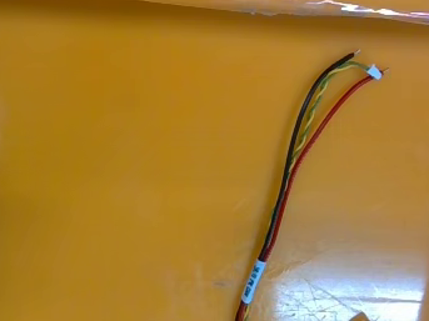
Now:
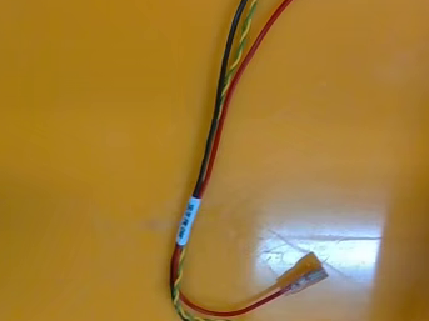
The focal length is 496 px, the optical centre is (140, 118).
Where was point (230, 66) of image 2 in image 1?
[296, 149]
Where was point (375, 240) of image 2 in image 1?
[419, 303]
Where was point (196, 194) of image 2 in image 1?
[262, 258]
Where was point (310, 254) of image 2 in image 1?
[361, 314]
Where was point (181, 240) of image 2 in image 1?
[247, 299]
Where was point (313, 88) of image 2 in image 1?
[366, 168]
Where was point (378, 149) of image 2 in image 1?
[422, 221]
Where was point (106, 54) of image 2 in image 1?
[192, 137]
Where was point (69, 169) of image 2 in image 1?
[151, 233]
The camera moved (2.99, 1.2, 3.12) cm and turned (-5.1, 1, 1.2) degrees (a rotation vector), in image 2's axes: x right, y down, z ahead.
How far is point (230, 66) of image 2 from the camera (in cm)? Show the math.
Same point in image 1: (296, 149)
Lens distortion: small
Corrected for the turn = (296, 149) rotated by (5.1, -1, -1.2) degrees = (286, 102)
Shift in x = 286 - 230 = 56 px
Pixels from centre = 286 - 140 = 146 px
Depth = (focal length * move right - pixels from centre * move ahead) / shift = (496 * 2.99 - 146 * 3.12) / 56 = (1483.04 - 455.52) / 56 = 1027.52 / 56 = 18.3 cm
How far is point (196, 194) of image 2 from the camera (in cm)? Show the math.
Same point in image 1: (262, 258)
Lens distortion: small
Corrected for the turn = (262, 258) rotated by (5.1, -1, -1.2) degrees = (253, 209)
Shift in x = 253 - 196 = 57 px
Pixels from centre = 253 - 140 = 113 px
Depth = (focal length * move right - pixels from centre * move ahead) / shift = (496 * 2.99 - 113 * 3.12) / 57 = (1483.04 - 352.56) / 57 = 1130.48 / 57 = 19.8 cm
